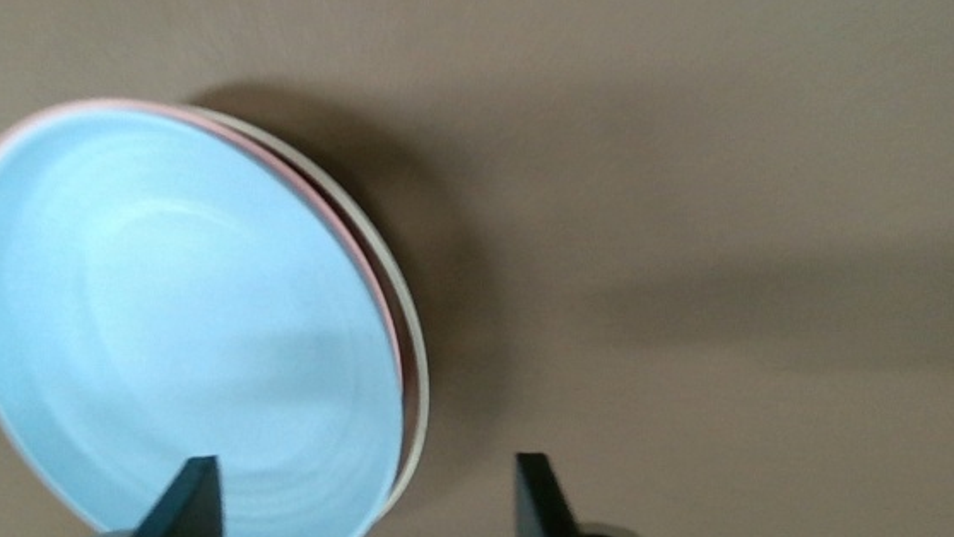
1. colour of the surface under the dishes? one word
Brown
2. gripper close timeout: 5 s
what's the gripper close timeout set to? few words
5 seconds
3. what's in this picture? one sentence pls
A stack of round plates, light blue on top with pink and off-white rims below, sits on a plain brown surface with two dark gripper fingers at the bottom edge.
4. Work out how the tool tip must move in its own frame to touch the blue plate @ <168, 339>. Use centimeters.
The move is 8.7 centimetres to the left, 0.6 centimetres up and 10.8 centimetres forward.
